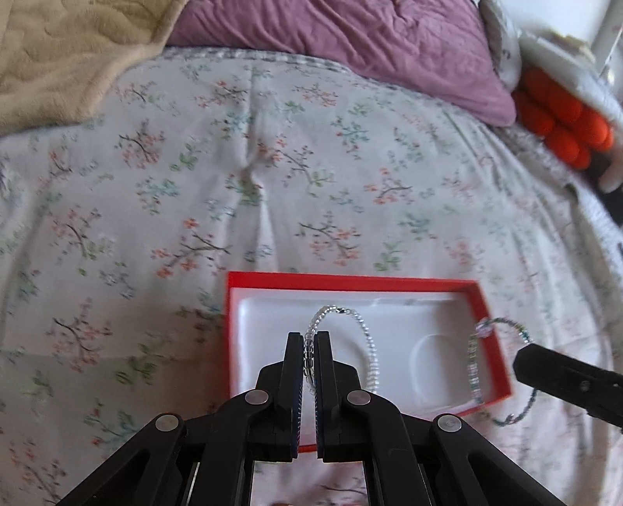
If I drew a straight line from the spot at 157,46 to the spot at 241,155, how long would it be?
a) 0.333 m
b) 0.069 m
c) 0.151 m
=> a) 0.333 m
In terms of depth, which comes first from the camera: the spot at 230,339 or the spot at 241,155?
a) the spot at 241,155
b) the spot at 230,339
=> b) the spot at 230,339
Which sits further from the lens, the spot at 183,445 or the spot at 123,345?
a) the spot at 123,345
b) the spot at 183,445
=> a) the spot at 123,345
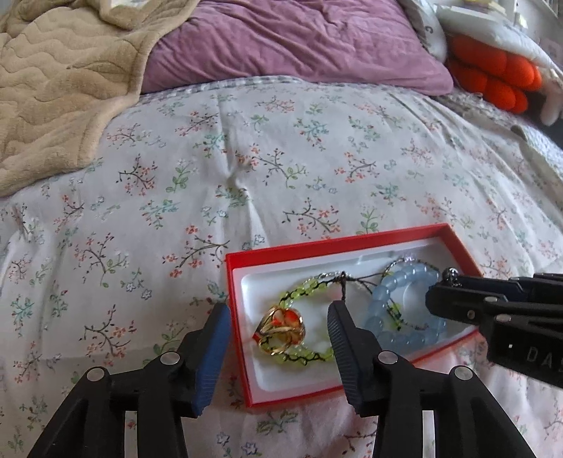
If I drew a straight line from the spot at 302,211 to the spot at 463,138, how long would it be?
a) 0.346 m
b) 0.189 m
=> a) 0.346 m
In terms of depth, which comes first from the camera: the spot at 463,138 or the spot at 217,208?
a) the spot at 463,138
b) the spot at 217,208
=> b) the spot at 217,208
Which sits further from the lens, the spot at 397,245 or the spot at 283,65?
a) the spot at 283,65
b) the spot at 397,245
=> a) the spot at 283,65
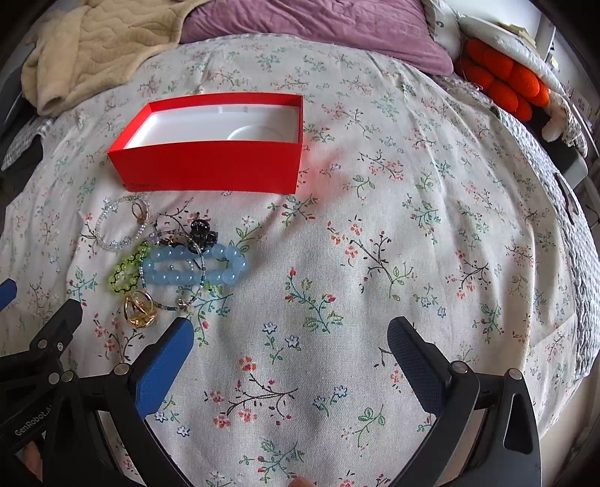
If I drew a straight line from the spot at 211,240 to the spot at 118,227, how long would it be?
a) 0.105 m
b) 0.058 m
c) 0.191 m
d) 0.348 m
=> a) 0.105 m
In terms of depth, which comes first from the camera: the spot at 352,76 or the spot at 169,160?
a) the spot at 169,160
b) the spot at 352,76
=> a) the spot at 169,160
